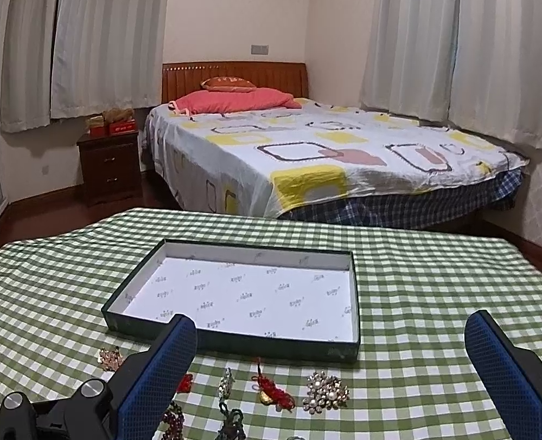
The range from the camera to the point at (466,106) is 5.2 ft.
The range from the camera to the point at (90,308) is 1.5 ft.
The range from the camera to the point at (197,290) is 1.6 ft.
